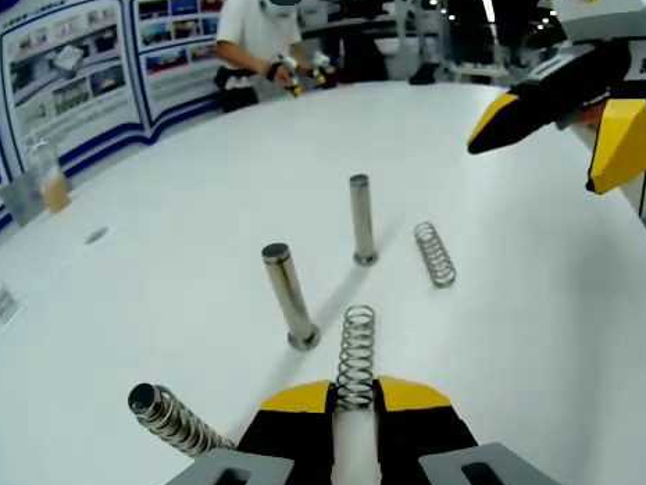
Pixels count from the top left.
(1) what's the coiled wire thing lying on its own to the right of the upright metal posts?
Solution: a small metal spring
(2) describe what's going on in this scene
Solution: a gripper with yellow and black fingertips is holding a spring over a white table, where there are metal pins and another loose spring. one of the pins already has a spring around it. in the background a person stands at the far side of the table near some display boards, and another yellow and black gripper is visible at the upper right.
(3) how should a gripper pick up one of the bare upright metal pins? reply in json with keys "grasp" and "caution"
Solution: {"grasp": "close the fingers around the shaft from the sides, then lift straight up", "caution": "approach slowly so the pin doesn't get knocked over"}
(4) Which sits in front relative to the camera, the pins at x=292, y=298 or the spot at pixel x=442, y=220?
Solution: pins at x=292, y=298
